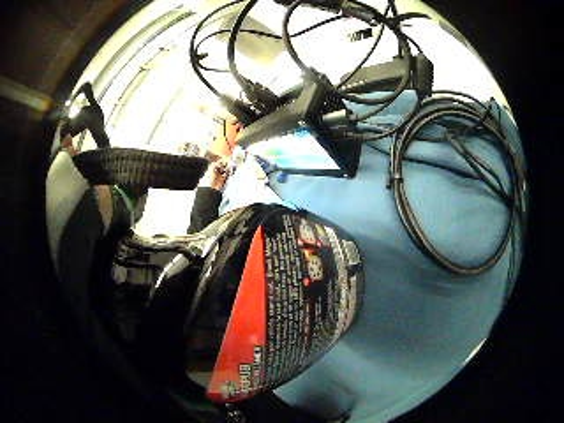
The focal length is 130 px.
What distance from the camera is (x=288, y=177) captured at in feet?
0.722

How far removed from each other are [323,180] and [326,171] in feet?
0.066

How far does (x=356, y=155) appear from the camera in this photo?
0.136 meters

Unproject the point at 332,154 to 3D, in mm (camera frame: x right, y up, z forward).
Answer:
(41, 45, 112)

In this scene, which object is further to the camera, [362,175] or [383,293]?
[362,175]

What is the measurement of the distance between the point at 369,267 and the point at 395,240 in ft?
0.108

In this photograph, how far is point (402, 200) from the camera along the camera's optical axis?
85 millimetres

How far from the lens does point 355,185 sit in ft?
0.436

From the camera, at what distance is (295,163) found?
6.41 inches

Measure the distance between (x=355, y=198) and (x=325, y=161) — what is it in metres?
0.050

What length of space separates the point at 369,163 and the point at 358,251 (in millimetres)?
93

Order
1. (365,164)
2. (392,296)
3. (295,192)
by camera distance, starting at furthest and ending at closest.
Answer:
1. (295,192)
2. (365,164)
3. (392,296)

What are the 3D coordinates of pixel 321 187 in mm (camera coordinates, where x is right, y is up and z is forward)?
(45, 21, 167)

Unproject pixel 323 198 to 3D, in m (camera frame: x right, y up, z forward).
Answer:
(0.045, 0.007, 0.160)

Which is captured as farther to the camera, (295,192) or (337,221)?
(295,192)

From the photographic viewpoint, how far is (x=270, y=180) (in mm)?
254

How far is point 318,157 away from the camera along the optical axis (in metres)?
0.125

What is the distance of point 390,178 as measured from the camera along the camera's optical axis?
9.7cm

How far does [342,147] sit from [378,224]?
8.2 centimetres

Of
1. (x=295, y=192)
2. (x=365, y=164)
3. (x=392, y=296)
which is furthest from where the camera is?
(x=295, y=192)

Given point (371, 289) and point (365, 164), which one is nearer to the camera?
point (371, 289)

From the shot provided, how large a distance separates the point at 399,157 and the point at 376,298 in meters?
0.126

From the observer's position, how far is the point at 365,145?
0.134 meters
